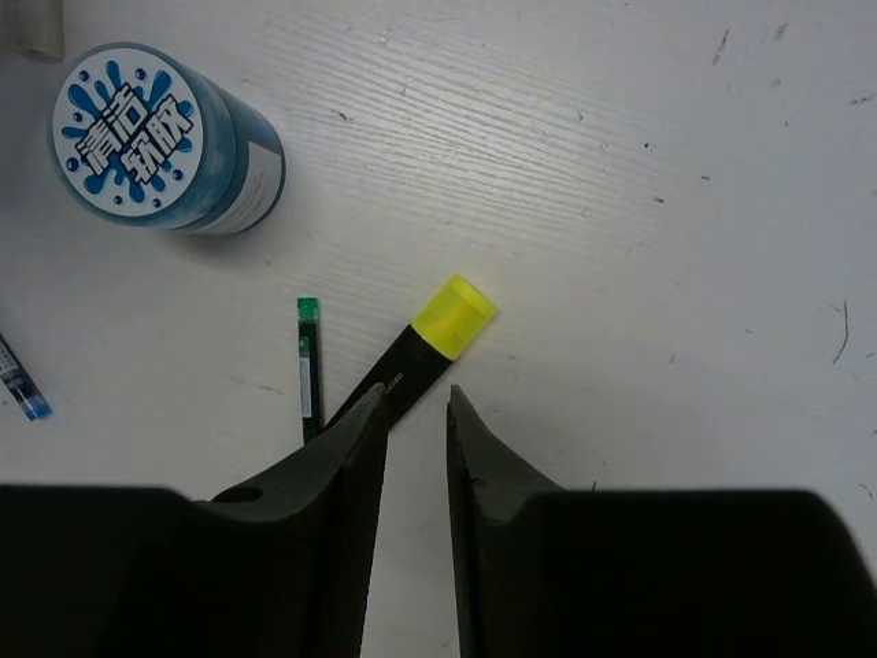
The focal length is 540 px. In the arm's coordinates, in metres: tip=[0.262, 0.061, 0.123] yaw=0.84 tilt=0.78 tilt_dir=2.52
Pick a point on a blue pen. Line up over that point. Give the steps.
Blue pen: pixel (14, 373)
Spot straight below the gripper: (446, 349)
Gap right in the picture: about -0.228 m
Gap up in the picture: about -0.019 m
Picture right, in the arm's axes = (cos(yaw), sin(yaw)) = (cos(0.84), sin(0.84)) = (0.667, 0.745)
Picture up, in the arm's axes = (-sin(yaw), cos(yaw)) = (-0.745, 0.667)
Move = gap right * picture right + gap up * picture up = -0.228 * (0.667, 0.745) + (-0.019) * (-0.745, 0.667) = (-0.138, -0.183) m
New position = tip + move = (0.262, 0.061) + (-0.138, -0.183) = (0.124, -0.122) m
Length of the move = sqrt((-0.138)^2 + (-0.183)^2) = 0.229 m
Lined up to begin with (within 0.02 m)? 0.229 >= 0.02, so no
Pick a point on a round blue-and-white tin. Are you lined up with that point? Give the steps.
Round blue-and-white tin: pixel (156, 150)
Spot straight below the gripper: (446, 349)
Gap right in the picture: about -0.101 m
Gap up in the picture: about 0.078 m
Picture right, in the arm's axes = (cos(yaw), sin(yaw)) = (cos(0.84), sin(0.84)) = (0.667, 0.745)
Picture up, in the arm's axes = (-sin(yaw), cos(yaw)) = (-0.745, 0.667)
Move = gap right * picture right + gap up * picture up = -0.101 * (0.667, 0.745) + 0.078 * (-0.745, 0.667) = (-0.125, -0.023) m
New position = tip + move = (0.262, 0.061) + (-0.125, -0.023) = (0.137, 0.038) m
Length of the move = sqrt((-0.125)^2 + (-0.023)^2) = 0.127 m
Lined up (within 0.02 m)? 0.127 >= 0.02, so no
